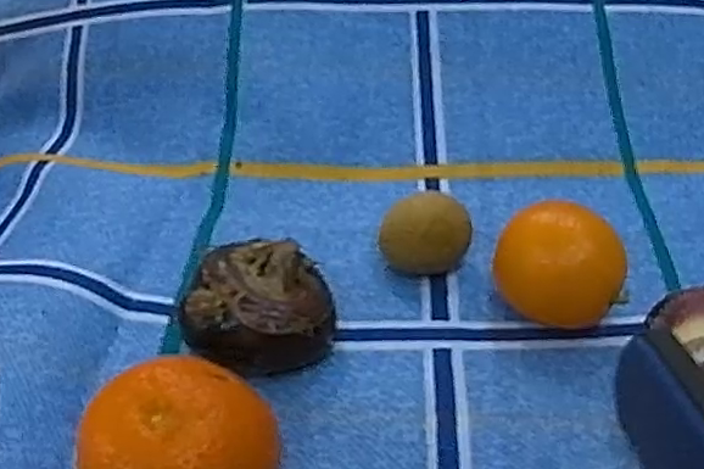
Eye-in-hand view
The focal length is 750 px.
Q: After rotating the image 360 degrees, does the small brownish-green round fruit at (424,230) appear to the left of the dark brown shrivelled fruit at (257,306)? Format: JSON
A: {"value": "no"}
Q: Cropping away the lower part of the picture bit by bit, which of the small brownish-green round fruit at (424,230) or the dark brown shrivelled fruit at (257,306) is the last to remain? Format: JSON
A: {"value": "the small brownish-green round fruit"}
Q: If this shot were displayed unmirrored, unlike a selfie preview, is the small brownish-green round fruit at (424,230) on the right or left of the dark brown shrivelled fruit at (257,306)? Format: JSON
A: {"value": "right"}
